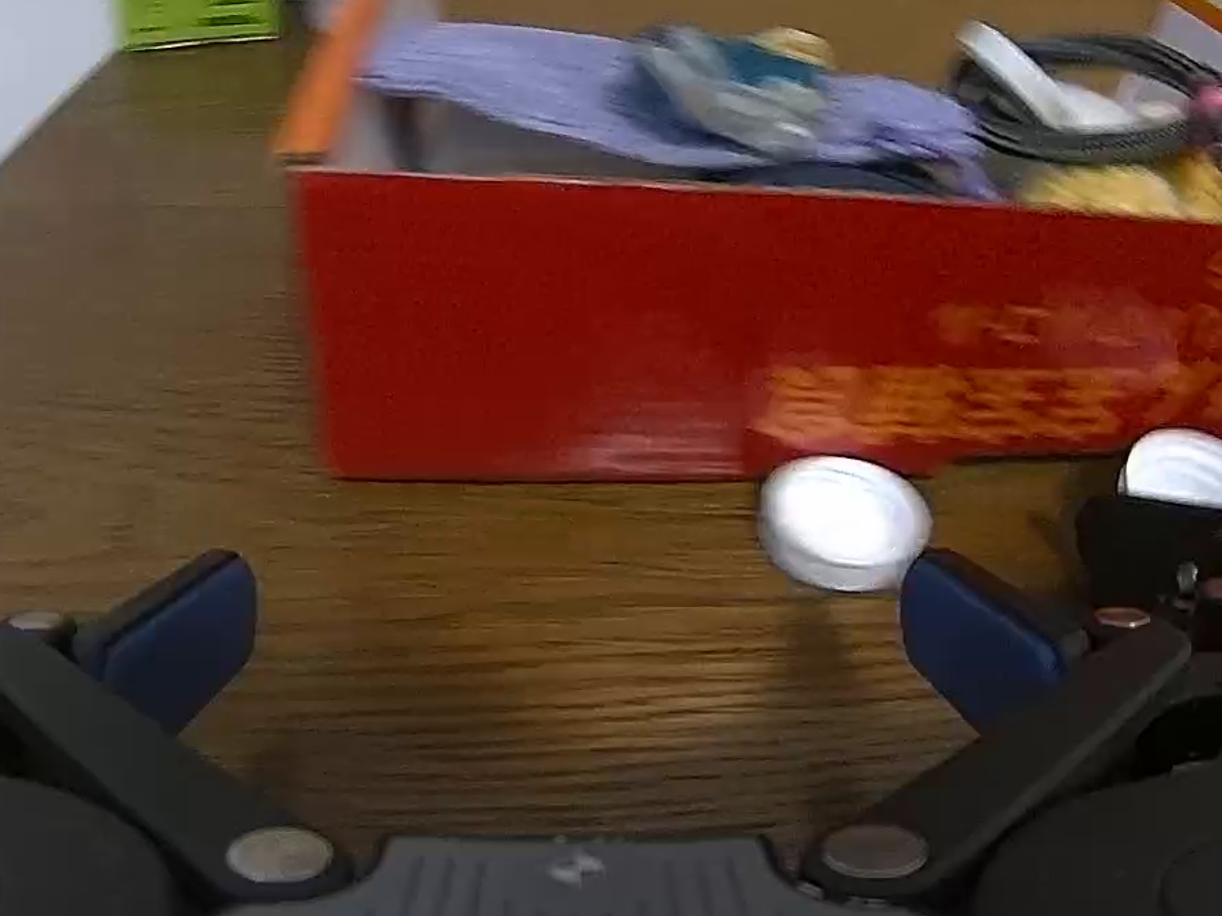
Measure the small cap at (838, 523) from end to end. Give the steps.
Actual span ≈ 3.3 cm
Endpoints: (759, 512), (927, 536)
Apparent span = √((927 − 759)² + (536 − 512)²) = 170 px
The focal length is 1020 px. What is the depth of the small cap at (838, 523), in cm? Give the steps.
Distance from the camera = focal length × actual span / apparent span = 1020 × 3.3 / 170 = 19.8 cm
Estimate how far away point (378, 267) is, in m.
0.17
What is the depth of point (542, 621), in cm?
17.8
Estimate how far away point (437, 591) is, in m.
0.18
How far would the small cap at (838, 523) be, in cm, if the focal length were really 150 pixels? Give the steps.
Distance from the camera = focal length × actual span / apparent span = 150 × 3.3 / 170 = 2.9 cm
